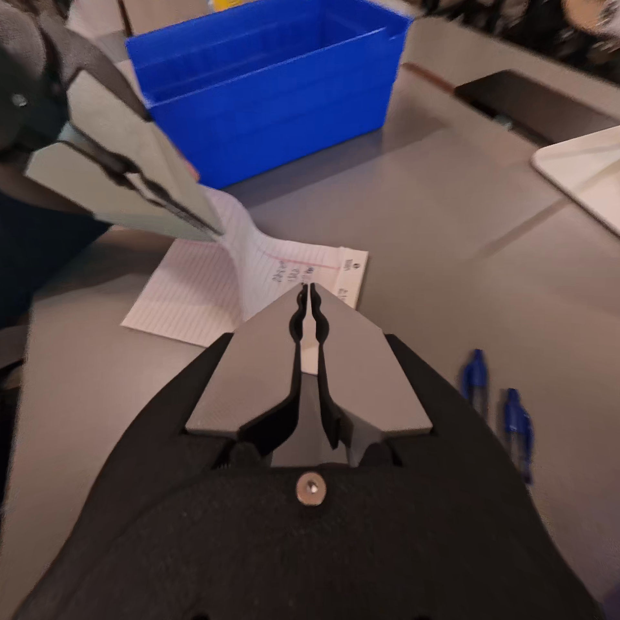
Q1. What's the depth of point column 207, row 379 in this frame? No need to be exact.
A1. 3 inches.

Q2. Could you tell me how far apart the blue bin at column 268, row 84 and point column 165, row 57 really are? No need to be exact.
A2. 9 inches.

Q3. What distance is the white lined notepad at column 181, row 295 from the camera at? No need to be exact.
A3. 10 inches.

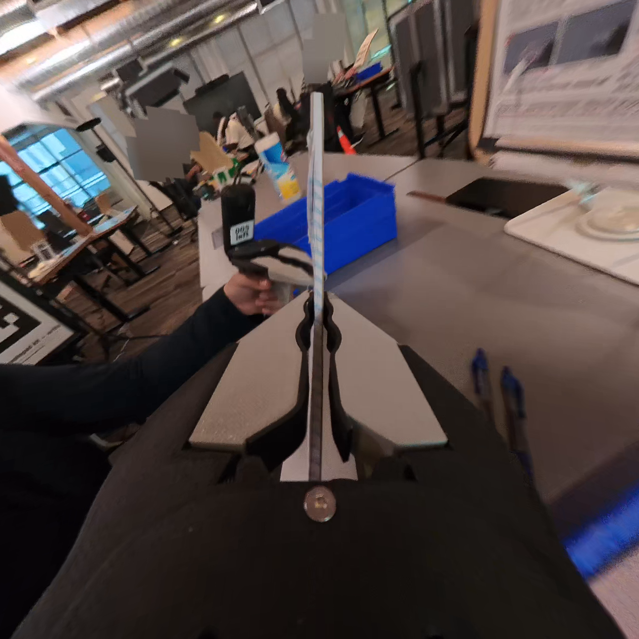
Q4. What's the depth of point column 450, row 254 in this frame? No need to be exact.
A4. 18 inches.

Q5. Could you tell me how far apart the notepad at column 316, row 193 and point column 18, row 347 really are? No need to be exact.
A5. 37 inches.

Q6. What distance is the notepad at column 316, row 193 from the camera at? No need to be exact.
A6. 5 inches.

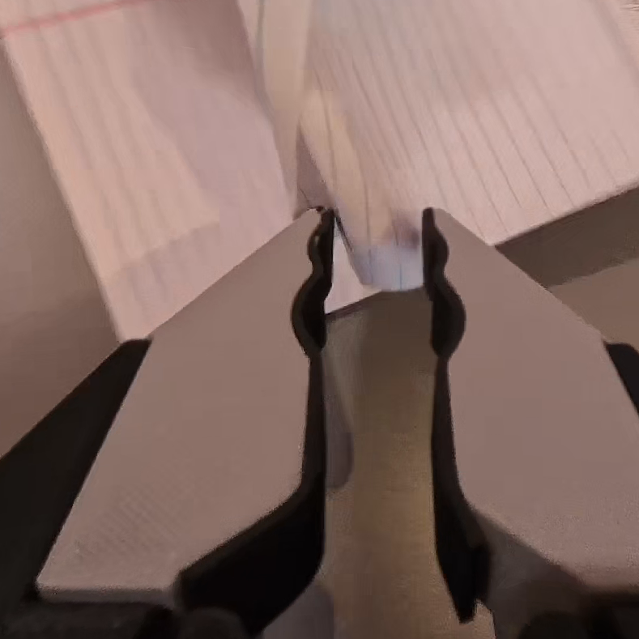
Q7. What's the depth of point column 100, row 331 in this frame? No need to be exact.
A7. 7 inches.

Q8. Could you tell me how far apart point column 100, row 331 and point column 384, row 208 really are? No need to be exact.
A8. 3 inches.

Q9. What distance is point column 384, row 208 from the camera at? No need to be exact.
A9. 7 inches.

